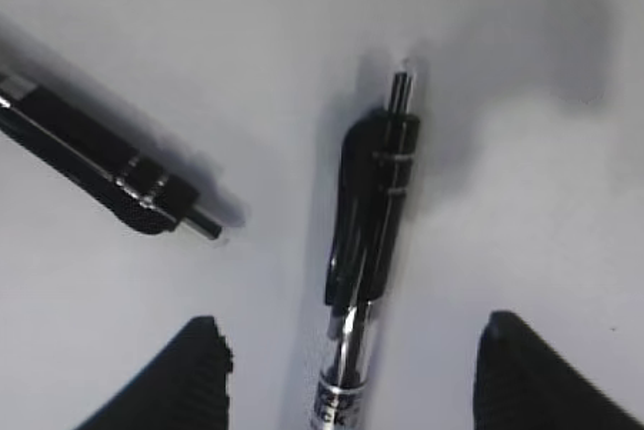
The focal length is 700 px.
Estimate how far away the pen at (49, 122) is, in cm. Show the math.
Real size ≈ 1.4 cm
Edge pixels: (30, 150), (65, 100)
Size in the image = sqrt((65 - 30)^2 + (150 - 100)^2) = 61 px
Depth = focal length * real size / size in the image = 700 * 1.4 / 61 = 16.1 cm
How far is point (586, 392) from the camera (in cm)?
9.0
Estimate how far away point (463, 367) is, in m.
0.173
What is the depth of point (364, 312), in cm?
16.1
